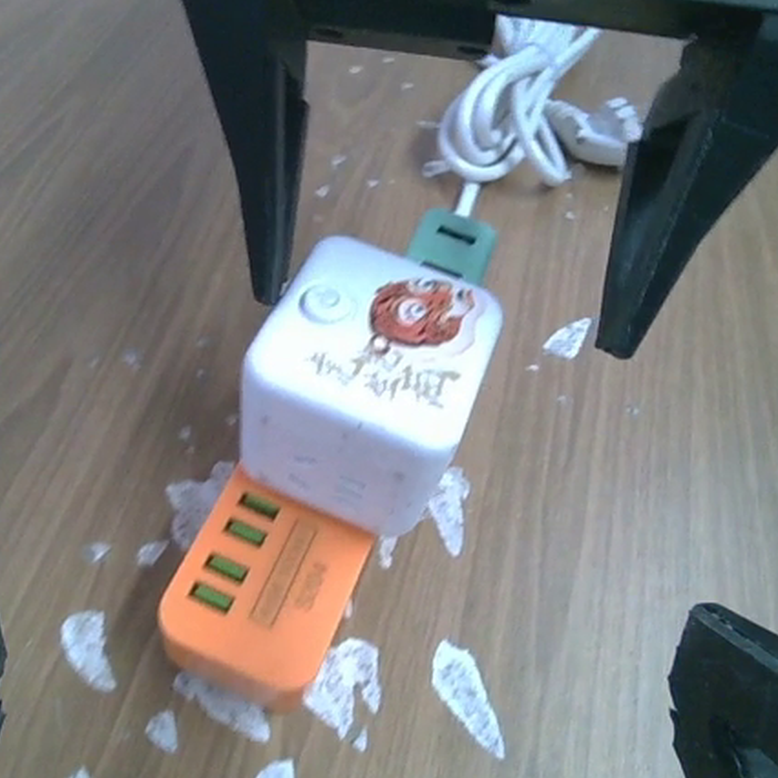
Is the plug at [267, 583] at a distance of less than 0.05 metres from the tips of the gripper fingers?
No.

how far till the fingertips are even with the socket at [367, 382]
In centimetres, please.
8.7

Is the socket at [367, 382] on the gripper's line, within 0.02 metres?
Yes.

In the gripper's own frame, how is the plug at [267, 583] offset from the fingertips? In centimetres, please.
left by 1.8; down by 6.4; forward by 9.1

